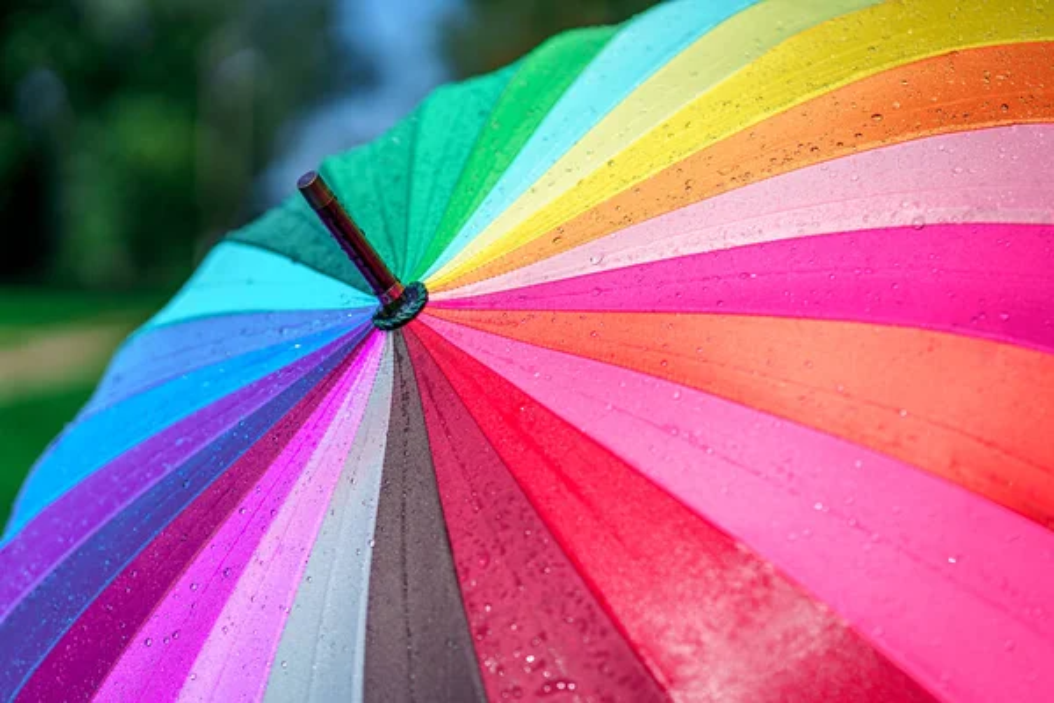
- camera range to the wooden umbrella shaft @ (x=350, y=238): 665 mm
